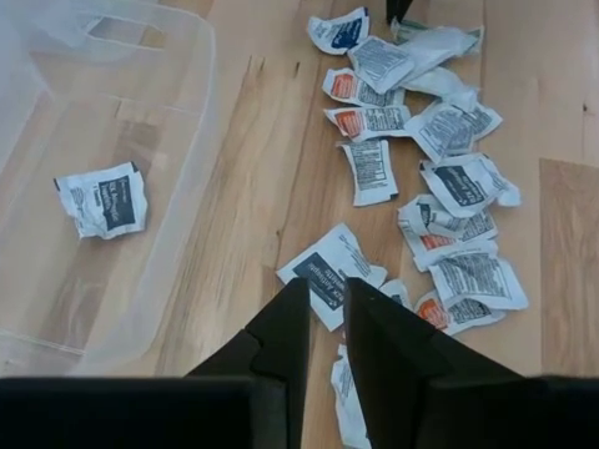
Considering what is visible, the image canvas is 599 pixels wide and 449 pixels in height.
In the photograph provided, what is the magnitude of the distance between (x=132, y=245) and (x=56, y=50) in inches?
7.01

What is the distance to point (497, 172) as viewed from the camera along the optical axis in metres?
0.269

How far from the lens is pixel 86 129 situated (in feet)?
0.935

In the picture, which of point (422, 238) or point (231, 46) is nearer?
point (422, 238)

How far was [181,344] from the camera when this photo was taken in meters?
0.234

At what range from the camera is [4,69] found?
0.302 metres

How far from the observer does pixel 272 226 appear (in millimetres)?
262

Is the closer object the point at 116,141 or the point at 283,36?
the point at 116,141

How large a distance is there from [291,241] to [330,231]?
2.5 cm

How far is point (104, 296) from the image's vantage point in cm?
24.3

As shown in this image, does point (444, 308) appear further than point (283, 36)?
No

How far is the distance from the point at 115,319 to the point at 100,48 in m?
0.213

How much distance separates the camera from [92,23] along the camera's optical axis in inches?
12.58

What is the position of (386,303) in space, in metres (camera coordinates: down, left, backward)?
(0.017, -0.019, -0.089)

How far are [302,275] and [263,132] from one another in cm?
10.7

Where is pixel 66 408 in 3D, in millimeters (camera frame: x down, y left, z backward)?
(16, 20, -35)

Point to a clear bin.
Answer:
[40,187]

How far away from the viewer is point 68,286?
244mm
